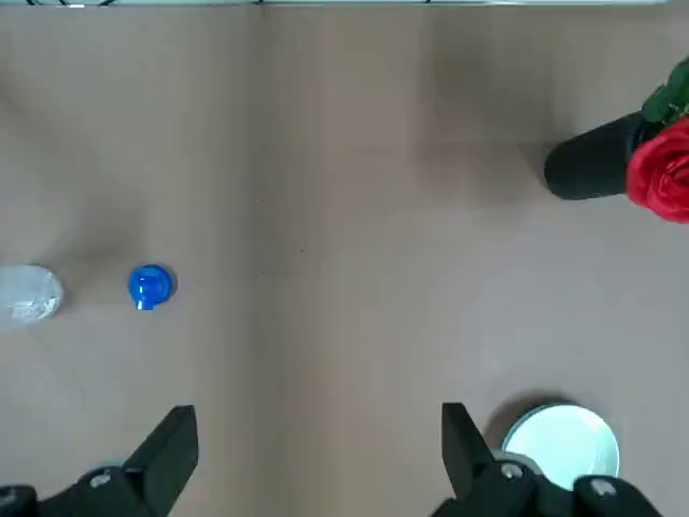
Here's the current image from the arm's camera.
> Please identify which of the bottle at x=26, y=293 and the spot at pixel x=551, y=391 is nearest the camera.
bottle at x=26, y=293
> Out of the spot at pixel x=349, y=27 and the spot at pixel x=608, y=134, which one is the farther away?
spot at pixel x=349, y=27
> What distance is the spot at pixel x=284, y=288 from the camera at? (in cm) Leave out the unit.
65.8
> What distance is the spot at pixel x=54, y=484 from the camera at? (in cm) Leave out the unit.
65.7
